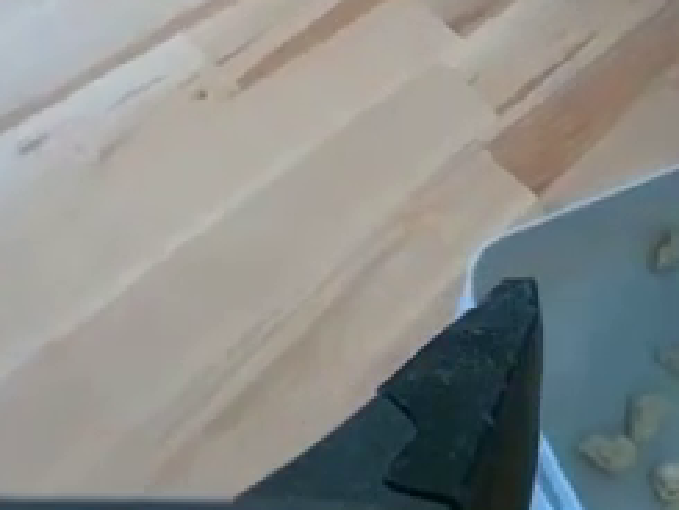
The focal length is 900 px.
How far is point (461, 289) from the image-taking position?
413mm

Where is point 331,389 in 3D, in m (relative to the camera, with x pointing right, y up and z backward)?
(-0.001, -0.055, -0.387)

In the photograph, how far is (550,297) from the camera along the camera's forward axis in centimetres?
41.3

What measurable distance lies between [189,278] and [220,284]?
0.01 metres

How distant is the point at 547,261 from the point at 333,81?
0.14 meters

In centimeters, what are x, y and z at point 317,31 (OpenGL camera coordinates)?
(-1.1, 11.4, -46.5)

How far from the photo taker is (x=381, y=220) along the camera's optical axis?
0.42 meters

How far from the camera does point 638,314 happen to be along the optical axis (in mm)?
416

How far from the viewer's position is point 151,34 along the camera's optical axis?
1.474 ft

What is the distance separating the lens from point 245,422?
0.38 meters

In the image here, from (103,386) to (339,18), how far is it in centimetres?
21.4

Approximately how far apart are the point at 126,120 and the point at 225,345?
115mm

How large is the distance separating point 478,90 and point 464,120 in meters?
0.02

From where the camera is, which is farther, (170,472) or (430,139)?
(430,139)

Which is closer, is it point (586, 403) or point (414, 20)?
point (586, 403)

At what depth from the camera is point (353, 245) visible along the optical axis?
0.41 metres

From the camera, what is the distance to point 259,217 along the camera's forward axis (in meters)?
0.42

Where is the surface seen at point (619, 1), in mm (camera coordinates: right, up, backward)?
(165, 151, -507)

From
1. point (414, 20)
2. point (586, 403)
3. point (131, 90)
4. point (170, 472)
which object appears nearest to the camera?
point (170, 472)

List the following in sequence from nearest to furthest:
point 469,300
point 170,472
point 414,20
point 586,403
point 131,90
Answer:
point 469,300 < point 170,472 < point 586,403 < point 131,90 < point 414,20

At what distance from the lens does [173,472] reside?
1.203ft

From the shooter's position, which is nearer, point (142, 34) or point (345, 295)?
point (345, 295)

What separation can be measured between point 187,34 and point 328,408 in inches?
7.67
